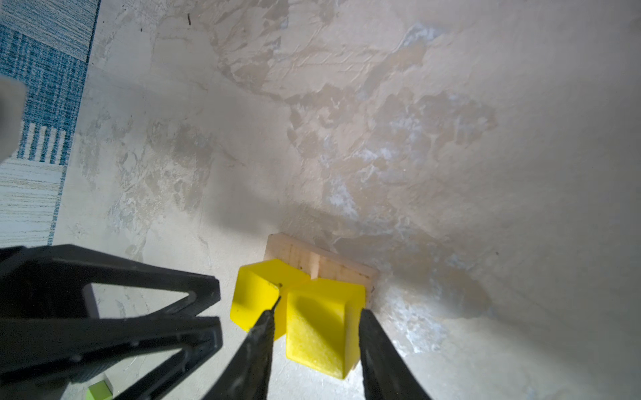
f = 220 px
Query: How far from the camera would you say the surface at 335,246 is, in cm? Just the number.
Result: 14.8
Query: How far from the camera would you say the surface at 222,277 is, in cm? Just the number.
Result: 19.7
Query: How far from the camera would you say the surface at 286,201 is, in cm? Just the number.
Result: 17.0
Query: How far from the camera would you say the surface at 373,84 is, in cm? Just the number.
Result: 14.4
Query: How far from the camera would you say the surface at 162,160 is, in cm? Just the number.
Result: 26.2
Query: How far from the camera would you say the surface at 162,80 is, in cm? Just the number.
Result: 27.7
